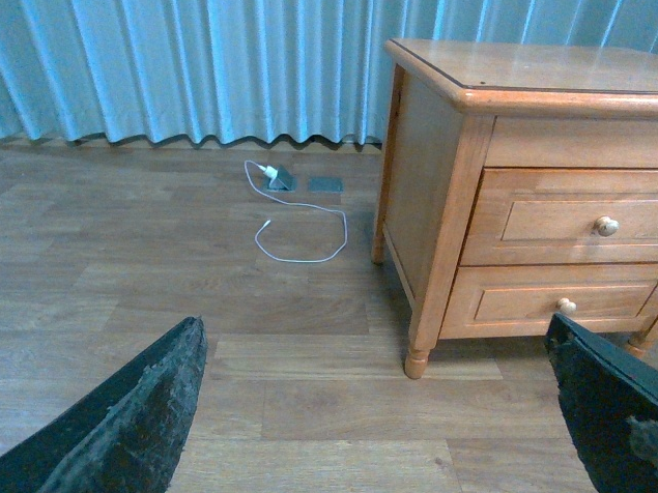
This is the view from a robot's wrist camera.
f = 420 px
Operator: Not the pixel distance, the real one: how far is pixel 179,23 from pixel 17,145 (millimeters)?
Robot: 868 mm.
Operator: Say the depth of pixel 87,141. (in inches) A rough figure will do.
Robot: 66 in.
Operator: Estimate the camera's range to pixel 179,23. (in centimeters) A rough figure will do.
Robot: 142 cm.
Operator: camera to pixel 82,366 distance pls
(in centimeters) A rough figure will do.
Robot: 75 cm.
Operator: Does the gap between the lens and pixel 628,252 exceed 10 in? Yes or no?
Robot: Yes.
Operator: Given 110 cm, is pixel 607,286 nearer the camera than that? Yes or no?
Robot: Yes.
